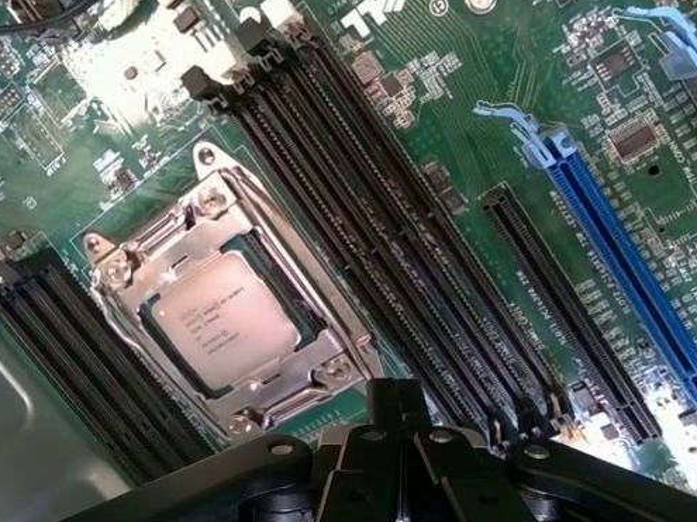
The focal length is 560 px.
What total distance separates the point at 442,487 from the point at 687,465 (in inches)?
5.22

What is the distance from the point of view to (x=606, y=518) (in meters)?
0.090

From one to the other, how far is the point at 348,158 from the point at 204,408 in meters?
0.110

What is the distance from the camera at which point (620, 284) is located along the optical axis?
165 millimetres

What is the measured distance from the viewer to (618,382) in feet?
0.539

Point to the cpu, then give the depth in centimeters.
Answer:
[223, 317], 18.7 centimeters

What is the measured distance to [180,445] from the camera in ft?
0.711

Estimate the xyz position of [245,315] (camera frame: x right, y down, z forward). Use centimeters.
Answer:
(-3.4, 1.8, 18.5)

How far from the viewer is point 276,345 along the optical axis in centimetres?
18.7

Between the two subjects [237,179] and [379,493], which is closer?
[379,493]

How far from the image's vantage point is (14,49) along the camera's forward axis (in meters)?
0.180

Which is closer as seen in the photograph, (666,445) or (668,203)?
(668,203)

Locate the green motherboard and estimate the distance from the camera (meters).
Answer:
[465, 156], 0.162 meters

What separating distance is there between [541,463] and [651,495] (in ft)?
0.060

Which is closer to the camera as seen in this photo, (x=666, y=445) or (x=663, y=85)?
(x=663, y=85)

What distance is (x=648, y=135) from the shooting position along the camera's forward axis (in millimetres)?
150

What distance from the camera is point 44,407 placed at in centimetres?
22.2

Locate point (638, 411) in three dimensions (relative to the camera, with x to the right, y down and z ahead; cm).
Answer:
(8.7, 4.5, 16.6)

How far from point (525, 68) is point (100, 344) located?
0.175 m
